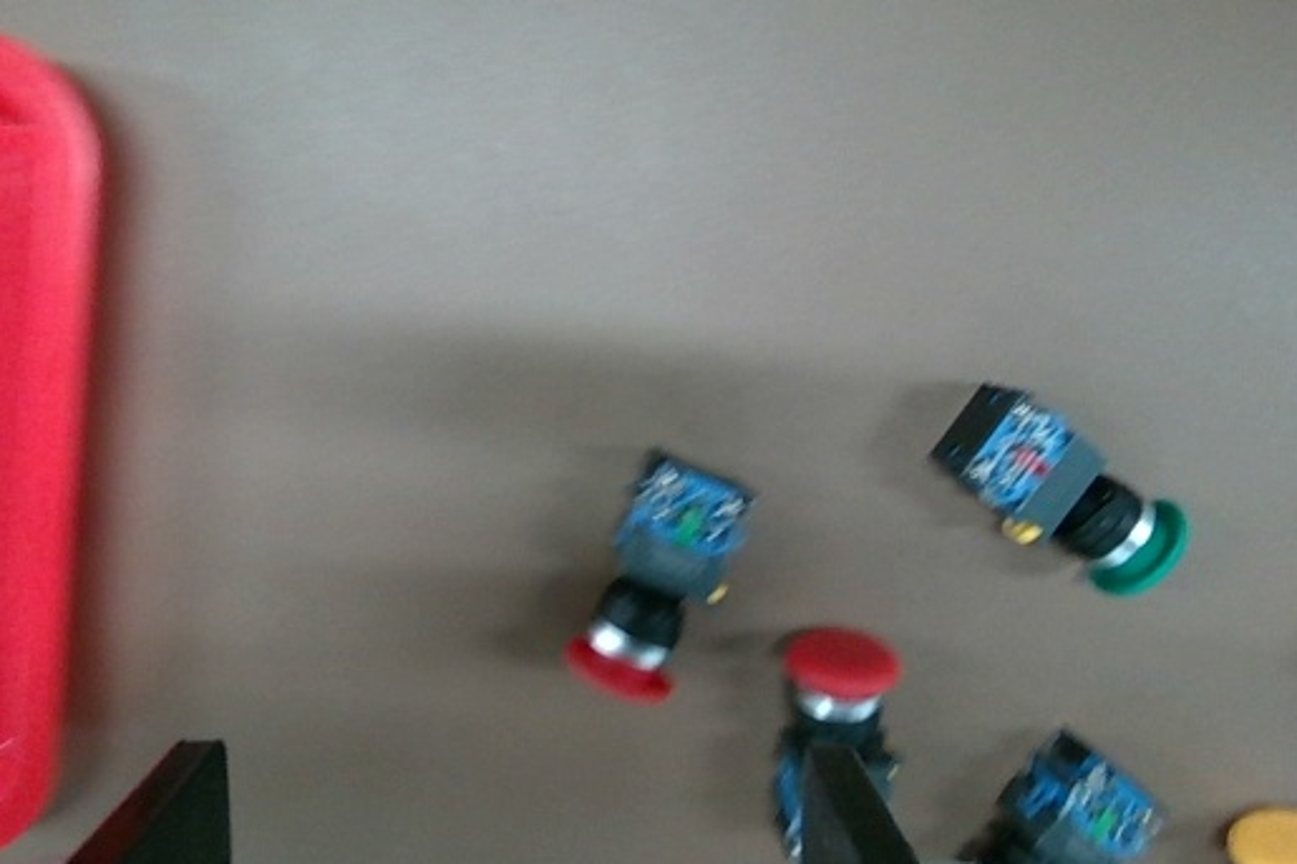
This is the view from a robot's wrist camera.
Operator: Measuring horizontal pixel position from the image's left edge, is the red button @ x=842, y=663 farther from that edge than the yellow button @ x=1295, y=852?
Robot: no
Operator: Leave the rightmost of the two items and take the other. Which one gets taken, the yellow button @ x=1295, y=852 or the red button @ x=842, y=663?
Robot: the red button
Operator: With y growing downward, would a filter keeping objects whose y is smaller than the y of the yellow button @ x=1295, y=852 keep the red button @ x=842, y=663?
Robot: yes
Operator: In a Cartesian frame with y pointing up over the image, would subtracting the y of the red button @ x=842, y=663 from the y of the yellow button @ x=1295, y=852 give a negative or positive number?
Robot: negative
